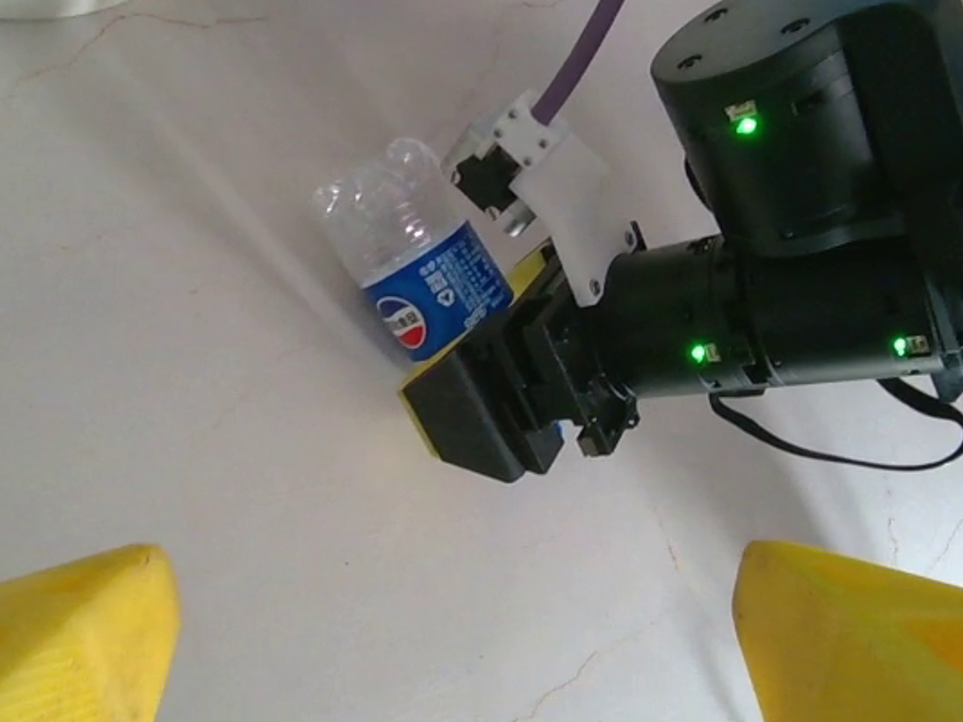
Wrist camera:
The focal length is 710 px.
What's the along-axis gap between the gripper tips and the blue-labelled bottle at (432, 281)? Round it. ~21 cm.
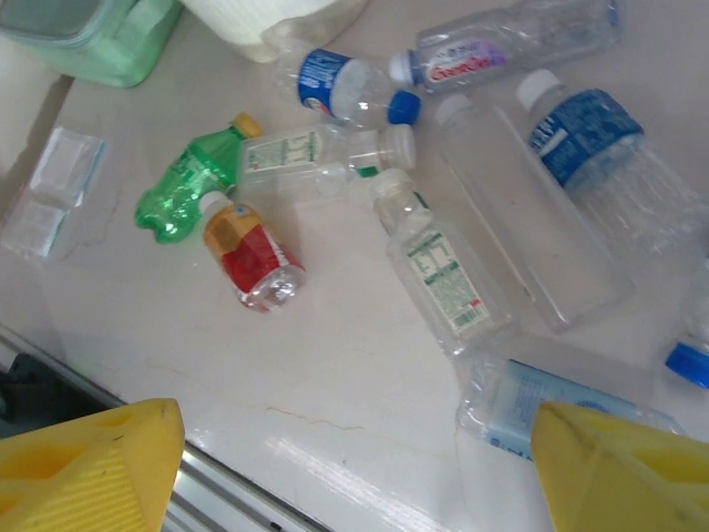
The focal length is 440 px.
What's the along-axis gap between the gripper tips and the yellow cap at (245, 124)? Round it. ~39 cm.
